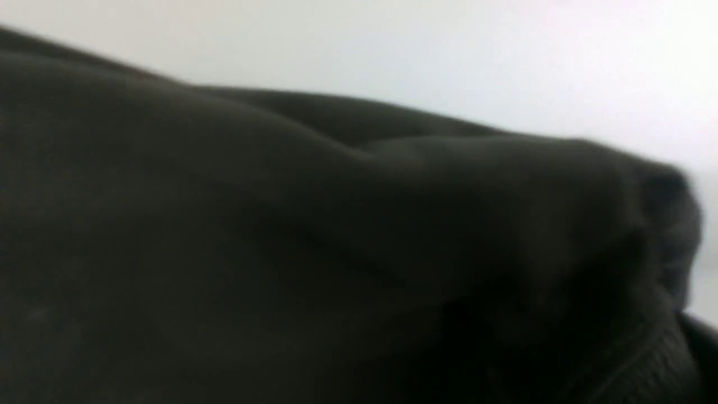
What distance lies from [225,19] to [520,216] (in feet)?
0.256

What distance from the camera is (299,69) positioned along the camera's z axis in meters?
0.114

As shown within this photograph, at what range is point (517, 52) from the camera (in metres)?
0.110

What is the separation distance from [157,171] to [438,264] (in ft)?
0.224

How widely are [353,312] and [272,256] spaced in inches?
0.90

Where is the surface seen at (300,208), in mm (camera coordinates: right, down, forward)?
(-15, -1, 114)

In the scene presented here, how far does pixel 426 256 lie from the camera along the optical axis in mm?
113

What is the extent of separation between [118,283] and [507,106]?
3.93 inches

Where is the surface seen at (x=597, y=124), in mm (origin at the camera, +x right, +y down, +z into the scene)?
(49, -19, 110)

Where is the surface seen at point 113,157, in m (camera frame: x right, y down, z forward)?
(-0.060, -0.012, 0.119)

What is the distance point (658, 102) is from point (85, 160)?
128 mm

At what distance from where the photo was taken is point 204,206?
4.67 inches

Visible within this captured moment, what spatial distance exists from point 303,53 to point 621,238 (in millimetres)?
79

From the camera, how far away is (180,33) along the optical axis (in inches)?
4.55

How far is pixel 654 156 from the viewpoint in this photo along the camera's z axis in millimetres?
110

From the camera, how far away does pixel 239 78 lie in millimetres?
116

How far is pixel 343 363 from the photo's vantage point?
0.393 feet

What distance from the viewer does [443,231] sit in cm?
11.1
